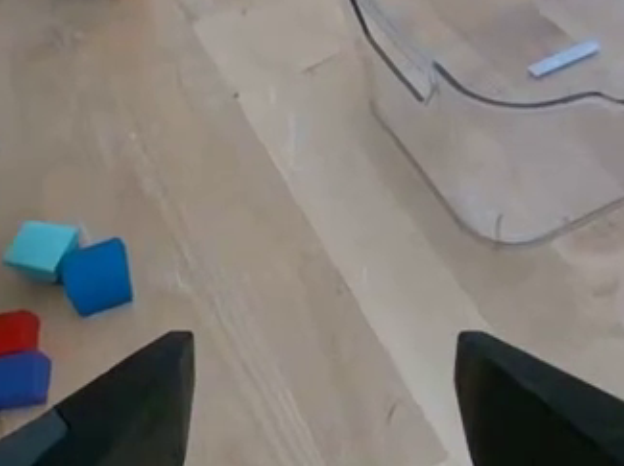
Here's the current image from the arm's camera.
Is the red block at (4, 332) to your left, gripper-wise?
Yes

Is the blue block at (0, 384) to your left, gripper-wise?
Yes

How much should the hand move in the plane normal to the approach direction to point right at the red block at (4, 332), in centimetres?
Left 15.0 cm; down 10.1 cm

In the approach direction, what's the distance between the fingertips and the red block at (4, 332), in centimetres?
19.5 cm

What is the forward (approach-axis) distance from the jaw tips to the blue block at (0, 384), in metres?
0.172 m

